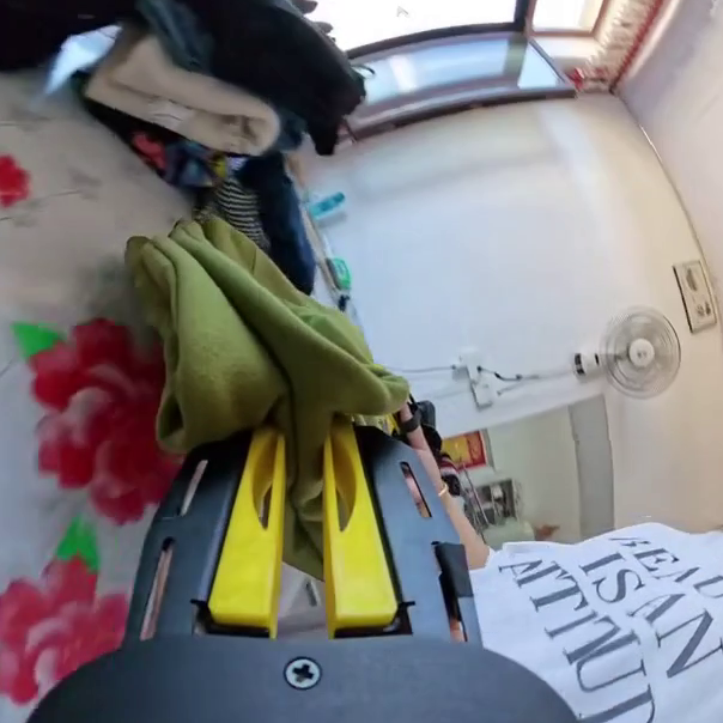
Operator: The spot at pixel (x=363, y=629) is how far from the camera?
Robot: approx. 2.1 in
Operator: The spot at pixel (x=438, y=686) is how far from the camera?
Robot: approx. 1.5 in
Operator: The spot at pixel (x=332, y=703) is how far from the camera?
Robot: approx. 1.3 in
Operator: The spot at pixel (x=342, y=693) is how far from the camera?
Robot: approx. 1.4 in
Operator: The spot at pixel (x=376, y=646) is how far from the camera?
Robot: approx. 1.7 in
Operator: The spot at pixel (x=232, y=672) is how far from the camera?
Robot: approx. 1.4 in
